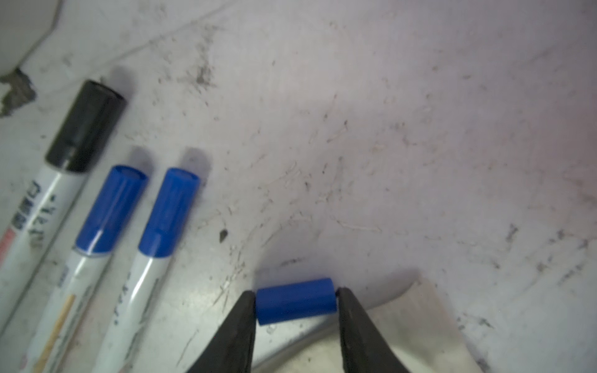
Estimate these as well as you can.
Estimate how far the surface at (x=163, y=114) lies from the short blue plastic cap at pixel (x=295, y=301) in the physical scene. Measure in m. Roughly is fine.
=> 0.10m
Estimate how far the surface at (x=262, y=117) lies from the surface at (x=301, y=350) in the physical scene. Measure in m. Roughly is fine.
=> 0.10m
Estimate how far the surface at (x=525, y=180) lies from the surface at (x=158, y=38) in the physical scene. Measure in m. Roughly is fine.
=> 0.17m
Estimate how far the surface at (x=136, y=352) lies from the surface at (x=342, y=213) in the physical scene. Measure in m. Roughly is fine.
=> 0.12m
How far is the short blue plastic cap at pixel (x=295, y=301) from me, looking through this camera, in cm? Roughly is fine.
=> 9cm
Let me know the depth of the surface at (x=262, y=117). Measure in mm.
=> 92mm
